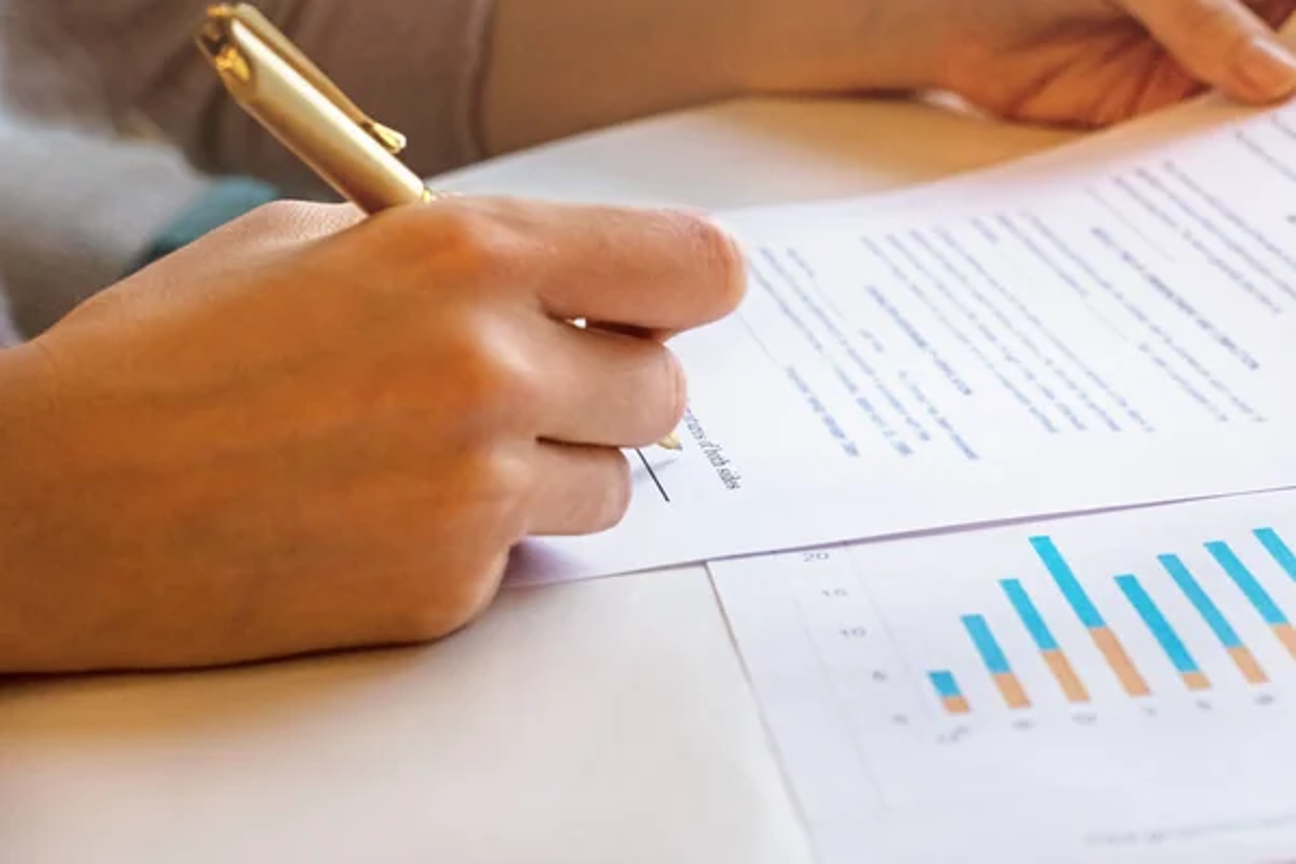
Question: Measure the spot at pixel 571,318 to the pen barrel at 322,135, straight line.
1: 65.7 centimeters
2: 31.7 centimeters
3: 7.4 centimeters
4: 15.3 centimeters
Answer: 3

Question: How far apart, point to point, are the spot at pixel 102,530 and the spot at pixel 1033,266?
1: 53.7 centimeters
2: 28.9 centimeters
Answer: 2

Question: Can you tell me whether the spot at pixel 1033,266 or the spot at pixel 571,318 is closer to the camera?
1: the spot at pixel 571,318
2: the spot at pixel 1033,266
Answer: 1

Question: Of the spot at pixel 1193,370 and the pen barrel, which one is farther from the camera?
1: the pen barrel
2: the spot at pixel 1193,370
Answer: 2

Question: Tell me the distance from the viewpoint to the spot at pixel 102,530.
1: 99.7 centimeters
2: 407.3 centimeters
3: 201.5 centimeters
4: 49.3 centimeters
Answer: 4

